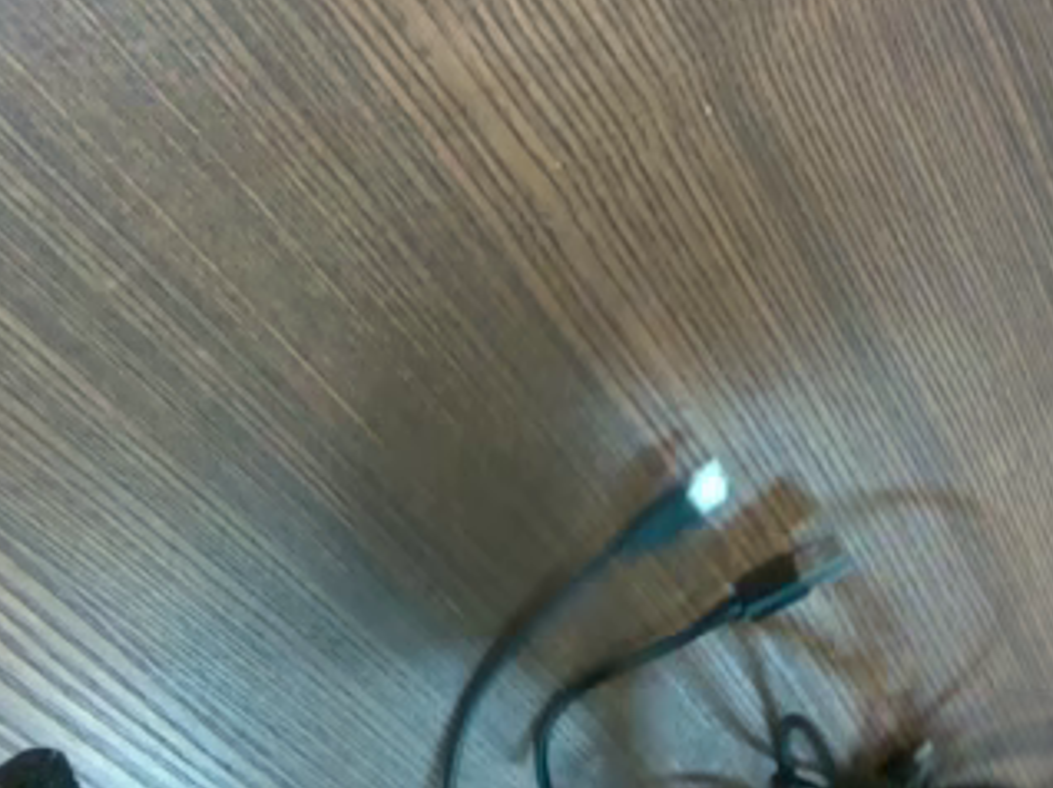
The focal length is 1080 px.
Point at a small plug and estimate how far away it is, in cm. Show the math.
Location: (812, 564)
Edge pixels: (741, 601), (845, 550)
Apparent span = √((845 - 741)² + (601 - 550)²) = 116 px
Physical span ≈ 3.1 cm
Depth = focal length · physical span / apparent span = 1080 · 3.1 / 116 = 28.9 cm
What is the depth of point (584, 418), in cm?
24.4
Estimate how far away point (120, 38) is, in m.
0.18
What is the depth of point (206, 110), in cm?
19.4
